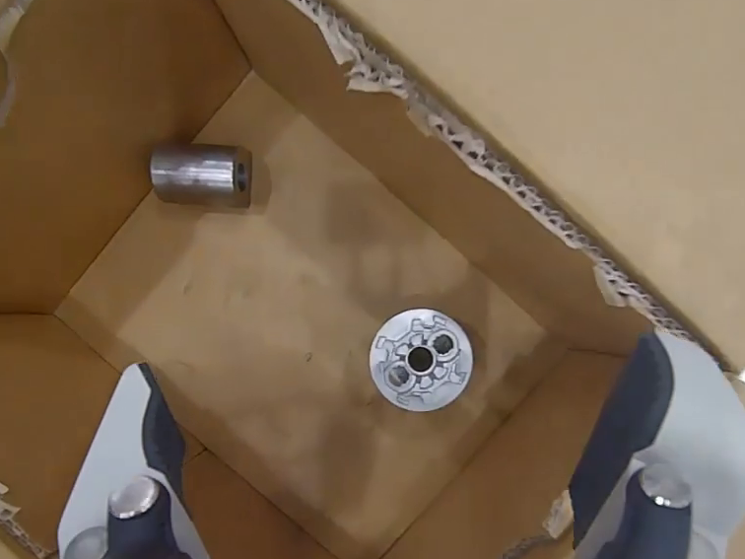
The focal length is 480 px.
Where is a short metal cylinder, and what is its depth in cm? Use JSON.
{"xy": [215, 176], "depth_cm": 29.0}
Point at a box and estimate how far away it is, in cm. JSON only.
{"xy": [526, 83], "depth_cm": 16.4}
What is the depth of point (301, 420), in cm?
32.6
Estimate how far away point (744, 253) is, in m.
0.167
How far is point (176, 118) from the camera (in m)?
0.292
